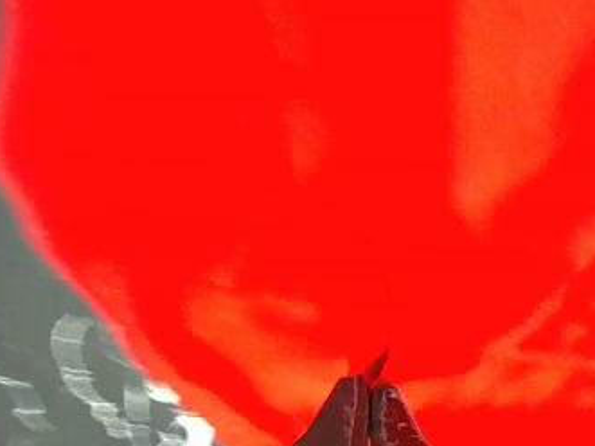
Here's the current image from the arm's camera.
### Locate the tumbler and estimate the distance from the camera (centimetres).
The camera can't see the tumbler from here.

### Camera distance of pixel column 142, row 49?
16.9cm

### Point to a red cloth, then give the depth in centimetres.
column 522, row 141, 15.1cm

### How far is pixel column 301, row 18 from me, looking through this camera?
15.6cm

